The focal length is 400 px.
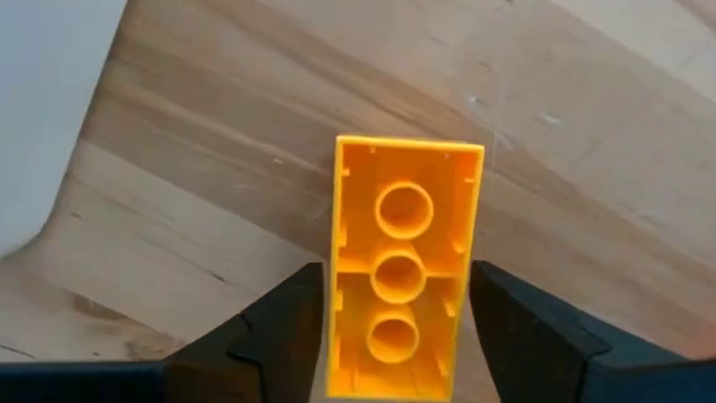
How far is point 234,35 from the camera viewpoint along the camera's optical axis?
102 mm

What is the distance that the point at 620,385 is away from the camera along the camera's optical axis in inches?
2.03

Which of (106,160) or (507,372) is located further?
(106,160)

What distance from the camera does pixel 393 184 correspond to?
3.52 inches

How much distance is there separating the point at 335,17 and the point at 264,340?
7.9 cm

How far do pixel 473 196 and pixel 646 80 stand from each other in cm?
6.2

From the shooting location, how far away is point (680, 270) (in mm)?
115

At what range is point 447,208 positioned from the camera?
94 millimetres

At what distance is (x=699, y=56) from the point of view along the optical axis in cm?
10.3

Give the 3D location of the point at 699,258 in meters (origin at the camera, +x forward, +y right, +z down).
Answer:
(0.114, 0.099, 0.017)

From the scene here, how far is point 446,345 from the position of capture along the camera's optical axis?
0.096 metres

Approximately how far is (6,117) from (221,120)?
0.056 meters

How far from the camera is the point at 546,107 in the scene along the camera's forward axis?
106 mm

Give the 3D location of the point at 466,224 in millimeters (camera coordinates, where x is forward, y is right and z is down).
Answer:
(89, 24, 5)

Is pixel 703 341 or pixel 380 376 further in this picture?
pixel 703 341

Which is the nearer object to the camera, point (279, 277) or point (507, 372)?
point (507, 372)

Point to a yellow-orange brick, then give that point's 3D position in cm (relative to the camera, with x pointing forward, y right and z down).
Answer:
(402,253), at (8.9, 1.0, 1.2)

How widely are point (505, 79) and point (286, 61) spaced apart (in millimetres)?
57
